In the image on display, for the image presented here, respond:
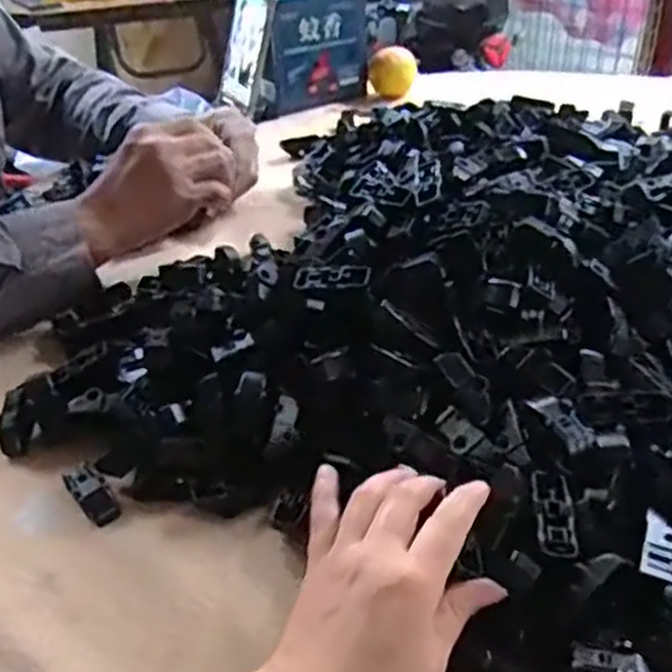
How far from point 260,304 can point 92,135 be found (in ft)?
1.646

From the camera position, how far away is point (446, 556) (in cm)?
34.3

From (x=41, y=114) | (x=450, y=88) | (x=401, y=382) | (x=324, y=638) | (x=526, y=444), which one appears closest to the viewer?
(x=324, y=638)

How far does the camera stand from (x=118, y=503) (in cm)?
46.3

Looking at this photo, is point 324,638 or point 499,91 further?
point 499,91

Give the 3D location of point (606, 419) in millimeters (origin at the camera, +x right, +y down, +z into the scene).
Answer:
(143, 44, 422)

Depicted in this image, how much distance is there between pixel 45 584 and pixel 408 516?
20.6 cm

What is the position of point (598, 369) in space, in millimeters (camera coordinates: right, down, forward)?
(148, 19, 450)

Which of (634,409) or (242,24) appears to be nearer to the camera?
(634,409)

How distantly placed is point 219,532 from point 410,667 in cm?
15.8

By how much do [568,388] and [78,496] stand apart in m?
0.287

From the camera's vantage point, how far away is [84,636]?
1.301 ft

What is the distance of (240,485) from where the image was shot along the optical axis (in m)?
0.458

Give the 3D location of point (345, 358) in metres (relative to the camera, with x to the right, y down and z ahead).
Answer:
(0.005, 0.014, 0.473)

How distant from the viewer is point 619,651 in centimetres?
34.8

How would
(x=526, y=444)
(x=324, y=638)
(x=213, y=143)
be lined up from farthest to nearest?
(x=213, y=143), (x=526, y=444), (x=324, y=638)

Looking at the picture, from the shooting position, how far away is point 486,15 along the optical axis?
249.2 centimetres

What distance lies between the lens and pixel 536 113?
0.784 m

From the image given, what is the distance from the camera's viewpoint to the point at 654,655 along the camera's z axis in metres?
0.346

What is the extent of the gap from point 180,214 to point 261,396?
250 millimetres

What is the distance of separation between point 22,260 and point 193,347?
0.611 feet

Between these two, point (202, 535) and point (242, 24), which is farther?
point (242, 24)

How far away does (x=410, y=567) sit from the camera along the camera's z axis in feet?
1.099
